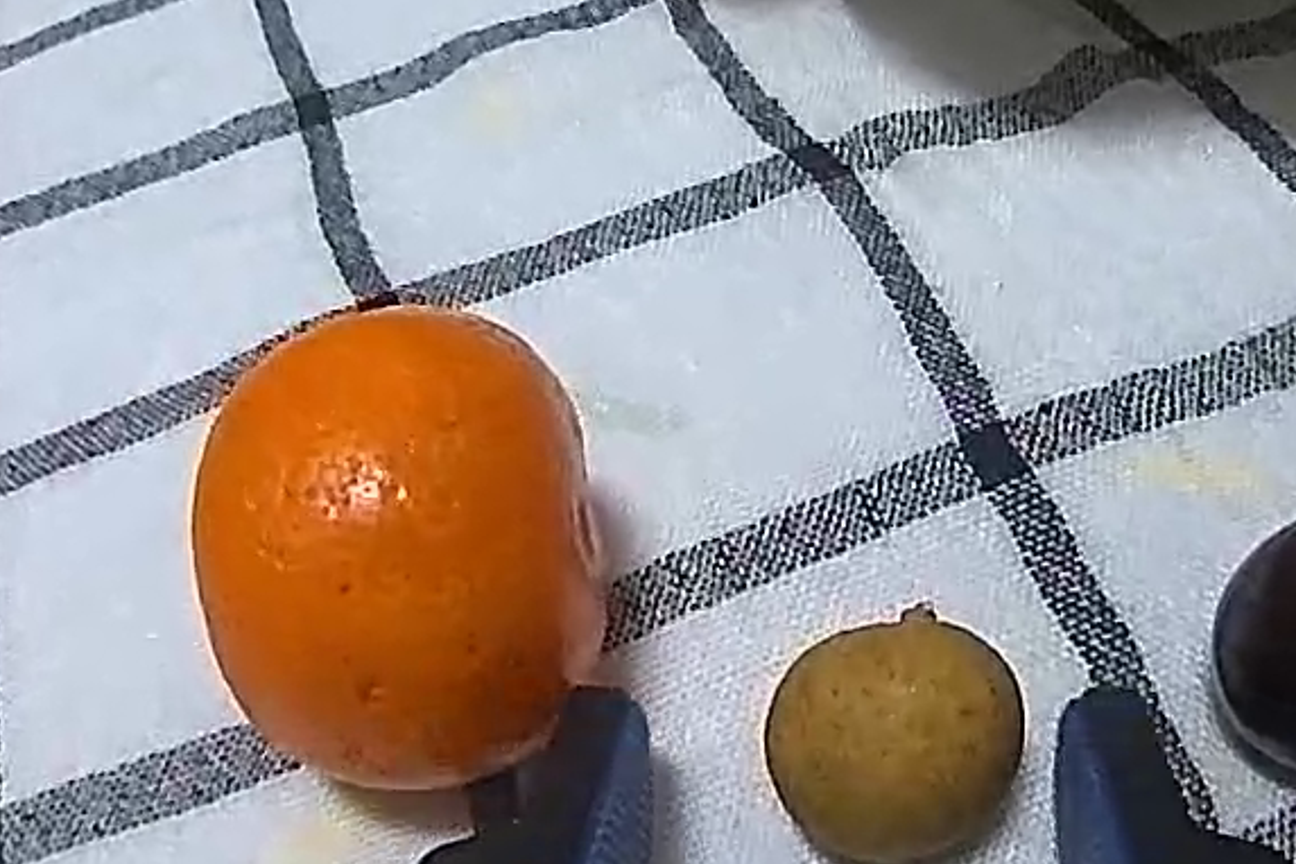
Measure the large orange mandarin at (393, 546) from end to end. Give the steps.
Physical span ≈ 4.4 cm
Edge pixels: (354, 310), (434, 792)
Apparent span = √((434 − 354)² + (792 − 310)²) = 489 px
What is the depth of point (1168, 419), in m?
0.16
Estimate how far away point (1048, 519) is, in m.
0.15
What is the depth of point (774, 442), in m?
0.16
